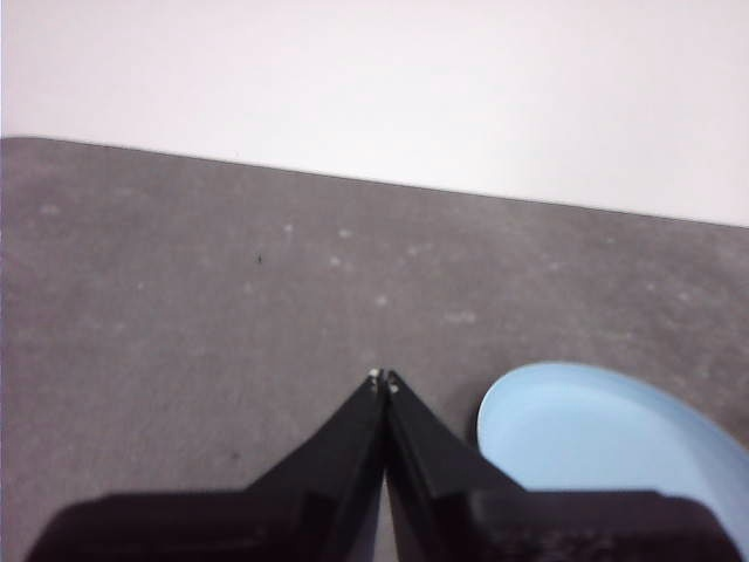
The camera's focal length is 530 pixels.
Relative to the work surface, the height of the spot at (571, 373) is 1.0 inches.
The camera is 10.5 inches above the work surface.
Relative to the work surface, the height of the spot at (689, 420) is 1.0 inches.
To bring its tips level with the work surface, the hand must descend 7.1 inches.
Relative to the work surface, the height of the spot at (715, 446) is 1.0 inches.
